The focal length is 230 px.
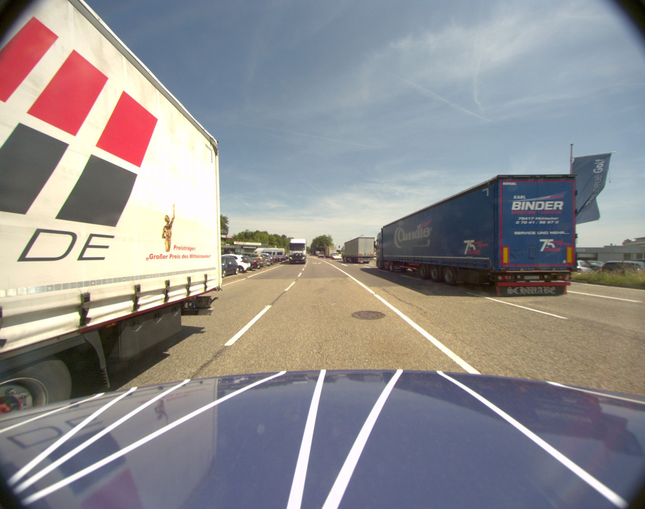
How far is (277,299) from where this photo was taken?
864 centimetres

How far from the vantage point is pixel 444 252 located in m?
10.5

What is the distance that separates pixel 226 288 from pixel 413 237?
11190mm

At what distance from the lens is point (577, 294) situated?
698cm

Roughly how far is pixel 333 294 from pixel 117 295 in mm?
7483

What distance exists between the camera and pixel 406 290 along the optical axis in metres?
9.16

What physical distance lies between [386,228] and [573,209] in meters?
13.3

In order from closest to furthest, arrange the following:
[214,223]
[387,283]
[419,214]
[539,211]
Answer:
[214,223] < [539,211] < [387,283] < [419,214]

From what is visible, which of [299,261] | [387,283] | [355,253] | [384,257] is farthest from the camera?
[355,253]

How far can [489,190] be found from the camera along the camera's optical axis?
25.1ft

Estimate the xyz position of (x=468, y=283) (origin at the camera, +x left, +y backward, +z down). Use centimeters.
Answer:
(-588, -921, 109)

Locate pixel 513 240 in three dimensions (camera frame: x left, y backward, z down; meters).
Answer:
(-5.67, -6.76, -0.50)

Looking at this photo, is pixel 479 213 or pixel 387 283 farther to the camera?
pixel 387 283

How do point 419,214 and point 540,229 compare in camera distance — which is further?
point 419,214

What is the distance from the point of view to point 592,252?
6.84 meters

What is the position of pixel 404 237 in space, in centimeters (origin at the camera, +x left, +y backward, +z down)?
(-554, -1559, -135)

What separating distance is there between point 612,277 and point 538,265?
23.5 ft

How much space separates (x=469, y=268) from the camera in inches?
359

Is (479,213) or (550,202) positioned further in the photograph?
(479,213)

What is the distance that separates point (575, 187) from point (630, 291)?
4.57m

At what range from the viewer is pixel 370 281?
12.1m

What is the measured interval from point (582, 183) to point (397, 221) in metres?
10.4

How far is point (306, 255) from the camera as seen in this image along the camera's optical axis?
113 feet
